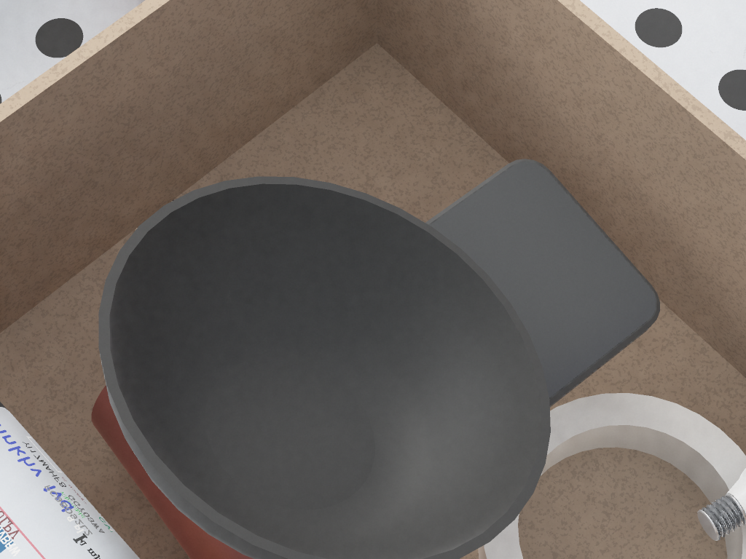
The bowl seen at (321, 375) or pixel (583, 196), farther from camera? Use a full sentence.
Of the pair the bowl seen at (321, 375) and pixel (583, 196), the one farther out is pixel (583, 196).

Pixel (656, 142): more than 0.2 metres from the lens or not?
yes

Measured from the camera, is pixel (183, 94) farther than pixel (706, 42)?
no

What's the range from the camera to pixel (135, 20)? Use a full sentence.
Measured from the camera, pixel (135, 20) is 0.487 metres away.

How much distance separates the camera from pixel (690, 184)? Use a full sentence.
The distance between the lens and pixel (690, 184) is 0.502 metres.

